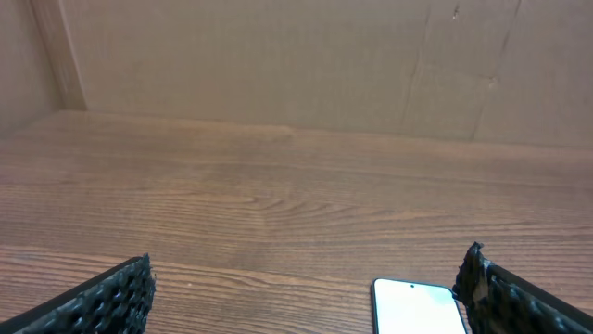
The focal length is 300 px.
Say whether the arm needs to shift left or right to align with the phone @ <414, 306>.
Right.
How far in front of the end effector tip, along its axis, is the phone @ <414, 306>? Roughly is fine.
12 centimetres.
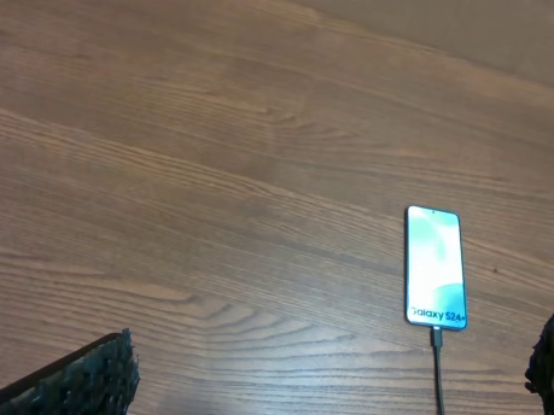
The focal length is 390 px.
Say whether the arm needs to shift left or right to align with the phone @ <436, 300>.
Right.
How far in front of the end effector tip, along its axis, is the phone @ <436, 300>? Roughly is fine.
31 centimetres.
